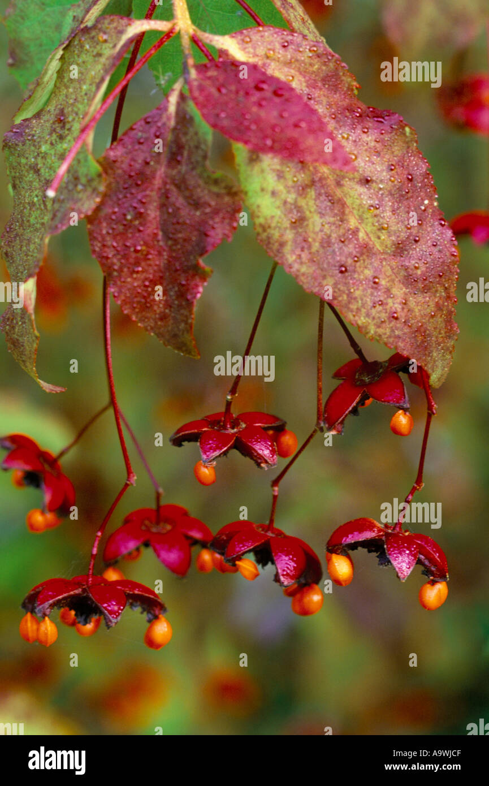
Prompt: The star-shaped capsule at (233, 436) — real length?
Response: It comes to about 20mm.

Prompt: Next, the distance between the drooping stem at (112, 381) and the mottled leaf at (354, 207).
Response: Looks like 55mm.

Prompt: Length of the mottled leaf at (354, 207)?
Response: Estimated 57mm.

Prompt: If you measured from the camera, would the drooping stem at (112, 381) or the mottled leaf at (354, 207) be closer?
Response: The mottled leaf is closer to the camera.

